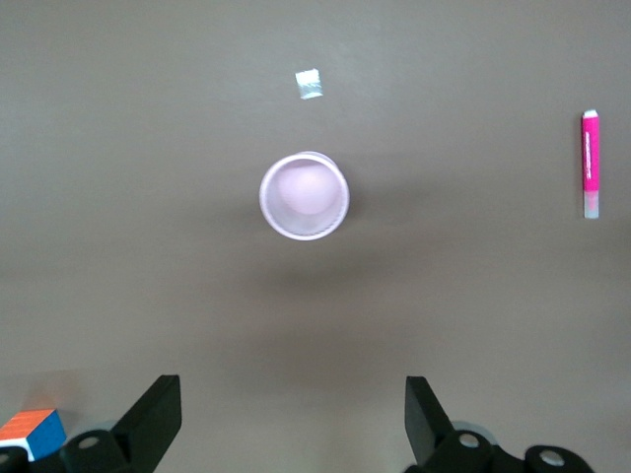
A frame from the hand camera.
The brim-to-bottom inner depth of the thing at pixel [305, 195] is 91 mm.
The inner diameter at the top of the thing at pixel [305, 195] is 83 mm.
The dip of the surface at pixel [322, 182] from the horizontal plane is 3 degrees.
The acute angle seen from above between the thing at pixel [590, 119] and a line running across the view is 77 degrees.
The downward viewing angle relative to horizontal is 74 degrees.
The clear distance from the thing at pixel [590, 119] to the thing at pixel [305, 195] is 289 mm.
